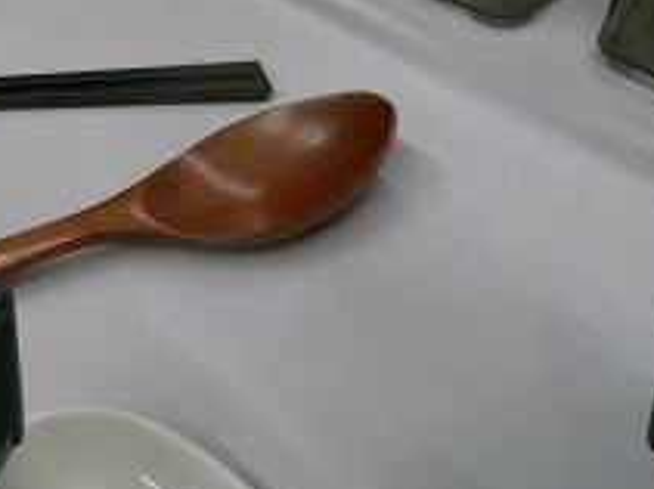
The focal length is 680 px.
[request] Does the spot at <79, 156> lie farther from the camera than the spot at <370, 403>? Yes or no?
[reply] yes
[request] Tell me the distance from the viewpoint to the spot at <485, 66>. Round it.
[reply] 0.21 m
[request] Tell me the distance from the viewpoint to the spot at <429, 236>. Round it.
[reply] 0.17 m
